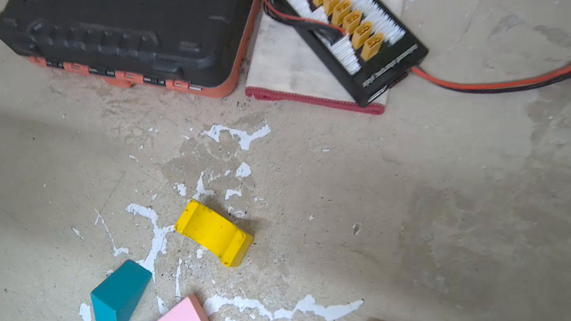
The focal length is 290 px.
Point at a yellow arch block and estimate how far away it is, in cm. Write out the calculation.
Location: (199, 224)
Edge pixels: (204, 247), (224, 218)
Size in the image = √((224 - 204)² + (247 - 218)²) = 35 px
Actual size ≈ 2.9 cm
Distance = focal length · actual size / size in the image = 290 · 2.9 / 35 = 24.0 cm
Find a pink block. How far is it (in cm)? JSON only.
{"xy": [185, 320], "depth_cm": 23.1}
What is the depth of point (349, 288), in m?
0.23
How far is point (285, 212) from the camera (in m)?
0.25
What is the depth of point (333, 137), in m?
0.26
